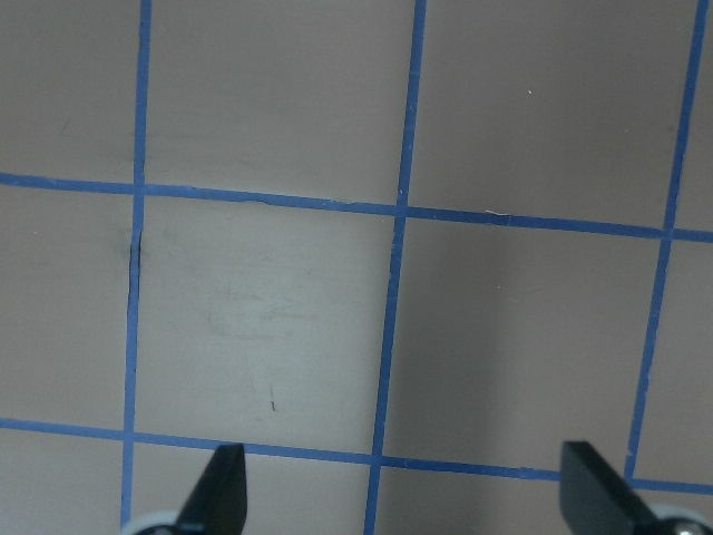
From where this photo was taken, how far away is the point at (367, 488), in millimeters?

499 mm

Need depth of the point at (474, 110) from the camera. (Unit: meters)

0.457 m

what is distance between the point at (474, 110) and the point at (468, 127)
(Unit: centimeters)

1.5 cm

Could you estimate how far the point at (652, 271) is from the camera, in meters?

0.468 m

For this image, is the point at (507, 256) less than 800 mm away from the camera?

Yes

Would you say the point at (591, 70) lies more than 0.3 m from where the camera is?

Yes

